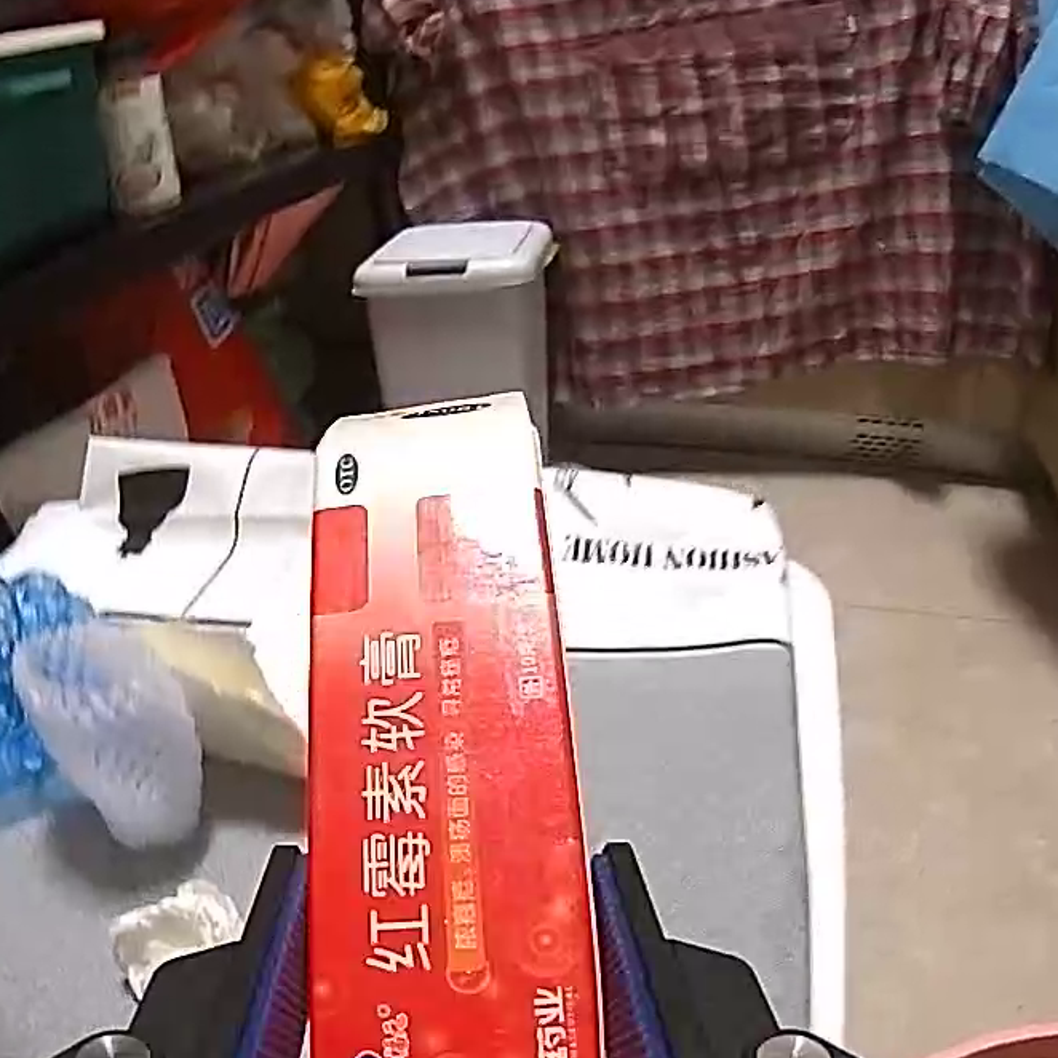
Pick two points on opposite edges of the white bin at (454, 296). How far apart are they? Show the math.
Actual span ≈ 19.2 cm
Edge pixels: (369, 323), (545, 331)
Apparent span = √((545 − 369)² + (331 − 323)²) = 176 px
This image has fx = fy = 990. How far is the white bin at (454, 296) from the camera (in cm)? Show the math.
Distance from the camera = focal length × actual span ÷ apparent span = 990 × 19.2 ÷ 176 = 108.0 cm
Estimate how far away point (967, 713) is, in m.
0.834
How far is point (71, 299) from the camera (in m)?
0.606
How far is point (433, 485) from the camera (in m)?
0.141
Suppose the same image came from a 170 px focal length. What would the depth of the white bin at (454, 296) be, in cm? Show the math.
Distance from the camera = focal length × actual span ÷ apparent span = 170 × 19.2 ÷ 176 = 18.5 cm
